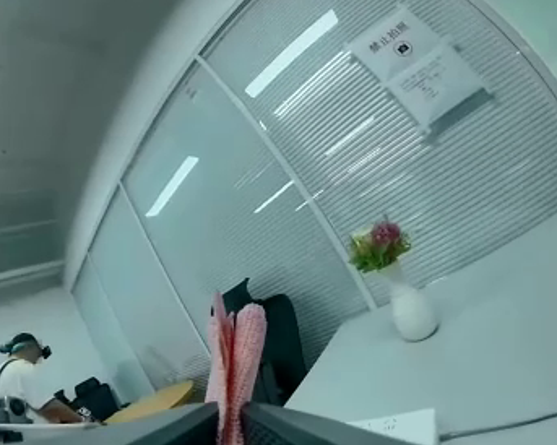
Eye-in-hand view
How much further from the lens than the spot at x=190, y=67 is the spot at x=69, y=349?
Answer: 0.83 meters
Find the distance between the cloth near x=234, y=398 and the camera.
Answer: 0.08 meters
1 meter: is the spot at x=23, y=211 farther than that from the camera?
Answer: Yes
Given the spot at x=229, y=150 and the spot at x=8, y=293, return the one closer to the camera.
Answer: The spot at x=229, y=150
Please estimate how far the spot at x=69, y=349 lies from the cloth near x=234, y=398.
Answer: 3.93 meters
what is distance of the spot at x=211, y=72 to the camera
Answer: 1.39 meters
